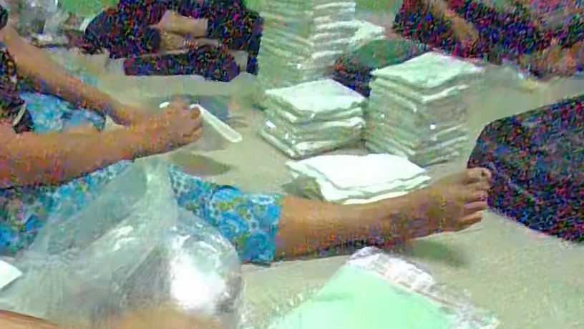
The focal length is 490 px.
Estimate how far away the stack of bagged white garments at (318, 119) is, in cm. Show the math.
Edges: (259, 127), (364, 127)
Real span ≈ 23.4 cm
Span in pixels = 364 - 259 = 105 px
Distance from the camera = focal length * real span / span in pixels = 490 * 23.4 / 105 = 109.2 cm
